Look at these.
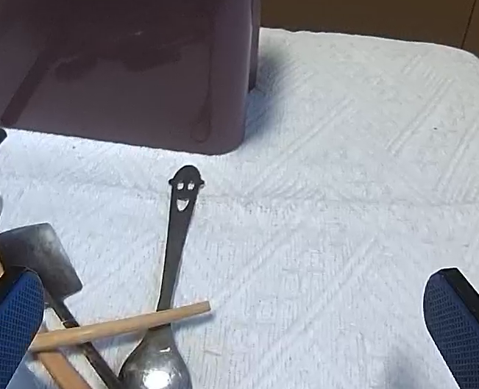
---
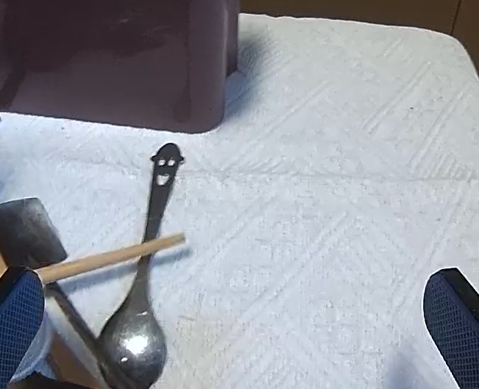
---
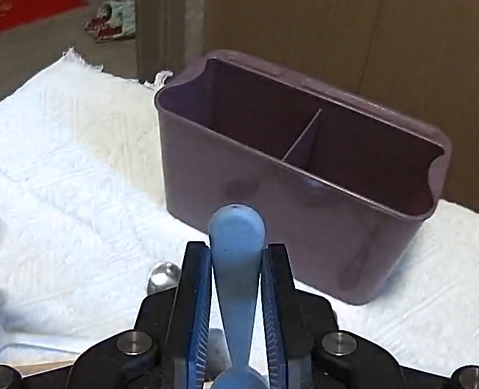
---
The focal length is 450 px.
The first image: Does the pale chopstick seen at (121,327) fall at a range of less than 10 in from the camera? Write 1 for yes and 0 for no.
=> 1
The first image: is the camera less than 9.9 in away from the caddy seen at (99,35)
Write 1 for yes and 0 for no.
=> 1
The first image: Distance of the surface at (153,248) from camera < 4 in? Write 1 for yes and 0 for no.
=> 0
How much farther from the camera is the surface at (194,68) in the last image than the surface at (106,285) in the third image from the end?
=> 5.0 in.
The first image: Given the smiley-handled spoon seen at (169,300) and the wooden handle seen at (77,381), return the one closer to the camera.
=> The wooden handle.
